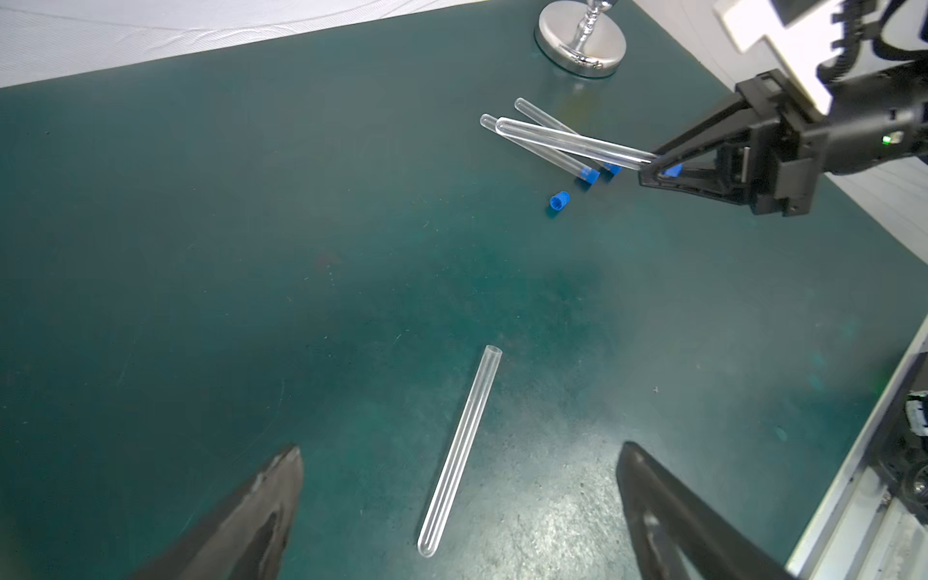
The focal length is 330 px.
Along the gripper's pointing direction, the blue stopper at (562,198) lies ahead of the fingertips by 312 mm.
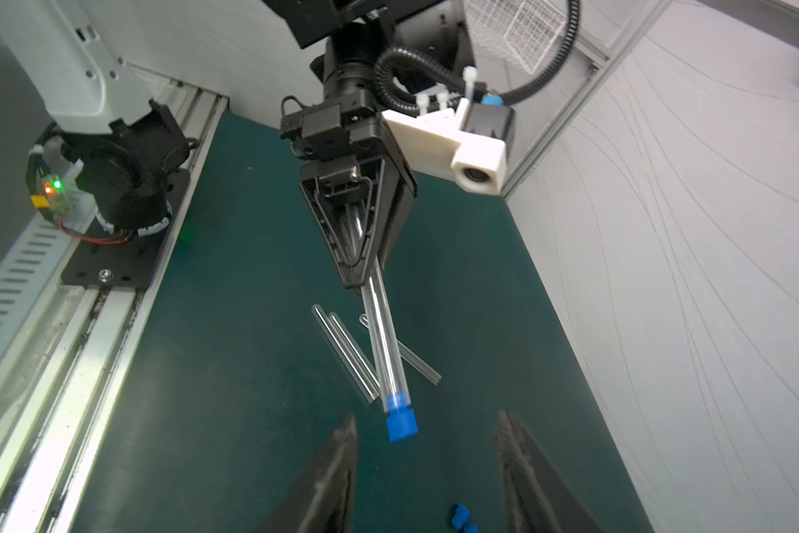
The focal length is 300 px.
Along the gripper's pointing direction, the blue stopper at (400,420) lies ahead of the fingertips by 46 mm.
